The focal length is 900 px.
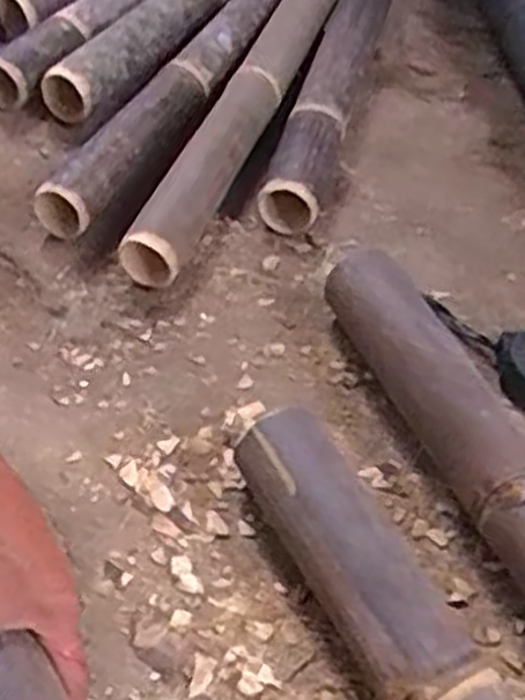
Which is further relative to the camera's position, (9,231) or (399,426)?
(9,231)

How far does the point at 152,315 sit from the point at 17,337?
0.13m

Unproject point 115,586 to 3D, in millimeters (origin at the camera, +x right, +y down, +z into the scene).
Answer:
(-109, 174, 652)

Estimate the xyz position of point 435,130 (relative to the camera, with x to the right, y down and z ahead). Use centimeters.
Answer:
(20.7, -26.4, 109.6)

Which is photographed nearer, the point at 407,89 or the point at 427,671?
the point at 427,671

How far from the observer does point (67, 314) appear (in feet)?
2.81

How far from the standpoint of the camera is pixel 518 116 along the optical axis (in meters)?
1.09

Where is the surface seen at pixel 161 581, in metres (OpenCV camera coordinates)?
(-0.076, 0.173, 0.662)

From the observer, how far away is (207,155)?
945 mm

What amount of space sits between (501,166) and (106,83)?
461mm

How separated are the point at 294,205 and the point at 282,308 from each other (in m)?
0.12

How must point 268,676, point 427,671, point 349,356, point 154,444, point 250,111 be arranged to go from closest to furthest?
1. point 427,671
2. point 268,676
3. point 154,444
4. point 349,356
5. point 250,111

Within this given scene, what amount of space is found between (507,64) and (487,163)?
0.648 ft

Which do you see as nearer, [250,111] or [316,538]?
[316,538]

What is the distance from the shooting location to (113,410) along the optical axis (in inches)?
29.93

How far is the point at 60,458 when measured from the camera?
0.72 m

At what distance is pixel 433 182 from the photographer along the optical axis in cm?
103.9

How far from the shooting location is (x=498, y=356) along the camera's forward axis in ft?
2.71

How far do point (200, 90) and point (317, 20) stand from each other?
241 mm

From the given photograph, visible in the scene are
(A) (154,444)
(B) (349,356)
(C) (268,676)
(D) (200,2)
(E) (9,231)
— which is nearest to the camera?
(C) (268,676)

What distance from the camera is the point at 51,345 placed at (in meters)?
0.81

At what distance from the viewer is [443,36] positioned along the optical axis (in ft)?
4.04

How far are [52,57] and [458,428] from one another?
2.076ft
